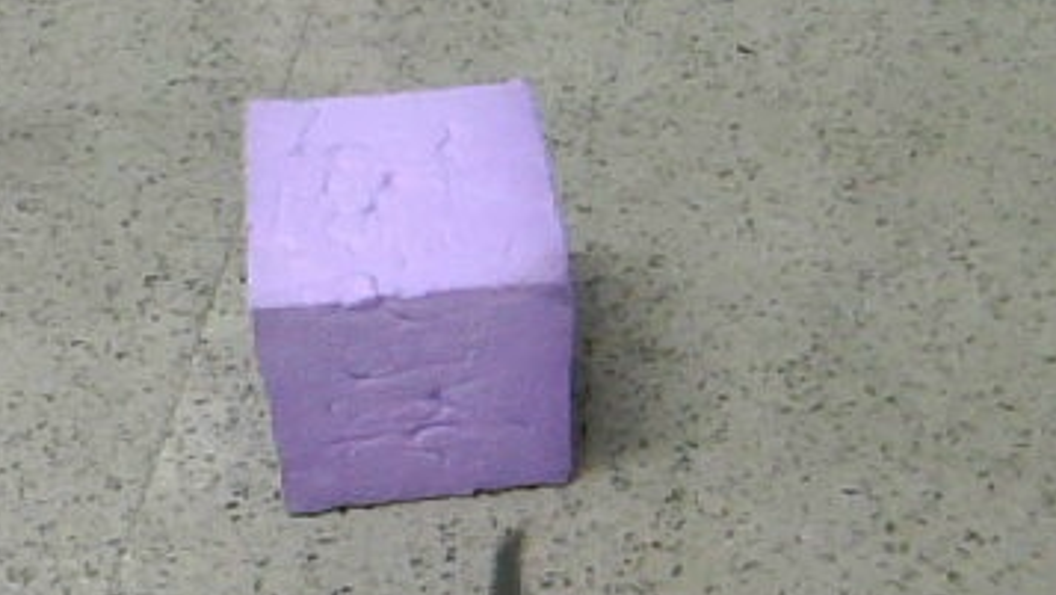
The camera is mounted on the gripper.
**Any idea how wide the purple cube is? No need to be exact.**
Around 6cm across.

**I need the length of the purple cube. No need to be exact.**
Roughly 8cm.

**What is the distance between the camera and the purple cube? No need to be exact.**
It's 26cm away.

